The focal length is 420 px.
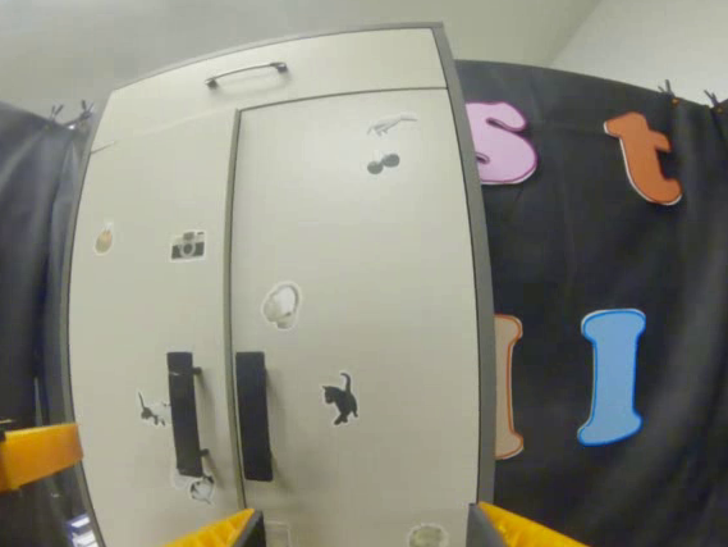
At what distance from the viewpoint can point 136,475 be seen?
0.406 metres

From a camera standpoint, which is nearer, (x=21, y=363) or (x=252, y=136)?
(x=252, y=136)

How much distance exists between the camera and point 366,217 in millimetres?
438

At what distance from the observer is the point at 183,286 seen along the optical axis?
446mm

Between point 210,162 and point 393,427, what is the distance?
414mm

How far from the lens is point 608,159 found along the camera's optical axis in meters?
0.791

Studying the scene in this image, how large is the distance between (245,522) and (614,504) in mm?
914

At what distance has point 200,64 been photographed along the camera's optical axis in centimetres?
52.0

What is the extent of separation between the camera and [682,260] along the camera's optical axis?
727 millimetres

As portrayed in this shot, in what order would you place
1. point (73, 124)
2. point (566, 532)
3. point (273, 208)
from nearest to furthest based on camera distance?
1. point (273, 208)
2. point (566, 532)
3. point (73, 124)

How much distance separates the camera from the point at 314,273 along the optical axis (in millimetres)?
431

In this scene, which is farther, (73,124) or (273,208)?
(73,124)

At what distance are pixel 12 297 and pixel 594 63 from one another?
2.461 m

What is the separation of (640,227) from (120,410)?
1.019m

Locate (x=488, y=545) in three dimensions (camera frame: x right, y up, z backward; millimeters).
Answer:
(43, -100, -103)

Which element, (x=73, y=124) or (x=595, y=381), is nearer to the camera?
(x=595, y=381)

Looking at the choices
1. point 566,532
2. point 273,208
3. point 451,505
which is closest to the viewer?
point 451,505

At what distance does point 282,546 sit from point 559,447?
0.592m

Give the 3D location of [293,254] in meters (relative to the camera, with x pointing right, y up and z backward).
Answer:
(-0.075, 0.025, -0.438)

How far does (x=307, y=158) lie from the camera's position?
1.511ft

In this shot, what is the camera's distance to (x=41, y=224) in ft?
2.651

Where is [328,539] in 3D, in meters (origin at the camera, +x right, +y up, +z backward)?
(-0.041, -0.335, -0.369)

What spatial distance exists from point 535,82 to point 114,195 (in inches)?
36.69
